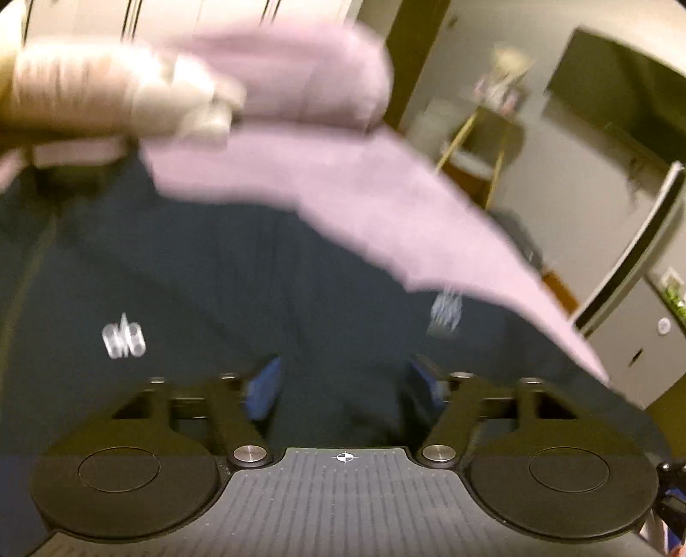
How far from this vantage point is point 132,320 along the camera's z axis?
0.560 ft

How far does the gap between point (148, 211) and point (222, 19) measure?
1.791m

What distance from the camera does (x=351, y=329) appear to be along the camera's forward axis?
0.199 metres

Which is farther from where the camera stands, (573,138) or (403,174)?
(573,138)

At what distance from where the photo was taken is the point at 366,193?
0.444m

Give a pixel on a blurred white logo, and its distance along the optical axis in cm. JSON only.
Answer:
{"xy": [122, 339], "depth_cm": 16.0}

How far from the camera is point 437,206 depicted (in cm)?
49.4

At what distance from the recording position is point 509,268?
1.381 feet

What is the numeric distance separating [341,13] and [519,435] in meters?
2.119

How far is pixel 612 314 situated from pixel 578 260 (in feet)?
2.037

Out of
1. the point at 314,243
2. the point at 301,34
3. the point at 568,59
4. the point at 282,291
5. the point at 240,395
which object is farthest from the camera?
the point at 568,59

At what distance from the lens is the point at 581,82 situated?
3.653ft

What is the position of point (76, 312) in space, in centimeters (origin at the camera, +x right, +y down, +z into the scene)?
(-18.3, 2.1, 16.1)

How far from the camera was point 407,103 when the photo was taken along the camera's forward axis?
271.3 cm

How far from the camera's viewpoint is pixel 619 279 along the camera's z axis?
95.3 centimetres

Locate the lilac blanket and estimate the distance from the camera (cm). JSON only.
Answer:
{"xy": [365, 193], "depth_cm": 44.6}

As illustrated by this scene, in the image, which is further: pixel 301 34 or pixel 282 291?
pixel 301 34

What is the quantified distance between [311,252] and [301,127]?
1.437 ft

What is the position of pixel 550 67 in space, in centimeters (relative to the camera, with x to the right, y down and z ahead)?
(128.2, -133.1, 134.5)
